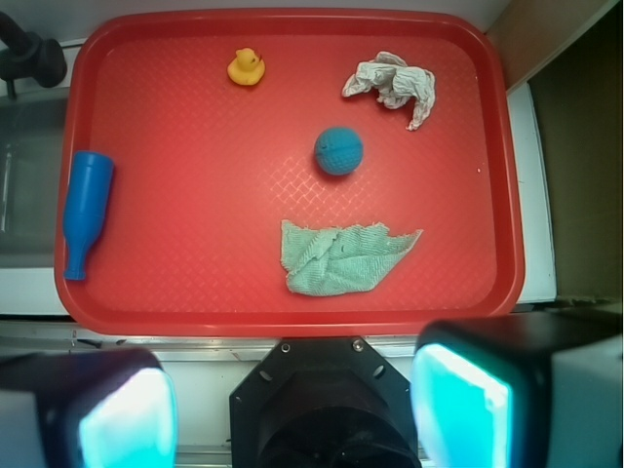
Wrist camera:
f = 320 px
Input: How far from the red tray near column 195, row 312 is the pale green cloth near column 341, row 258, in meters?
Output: I'd say 0.138 meters.
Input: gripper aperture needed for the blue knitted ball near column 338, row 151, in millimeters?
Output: About 41 millimeters across.
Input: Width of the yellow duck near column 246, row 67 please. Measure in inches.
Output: My estimate is 1.3 inches.
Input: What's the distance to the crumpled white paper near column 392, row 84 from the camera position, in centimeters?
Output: Approximately 28.9 centimeters.
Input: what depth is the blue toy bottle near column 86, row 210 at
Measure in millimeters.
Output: Close to 268 millimeters.
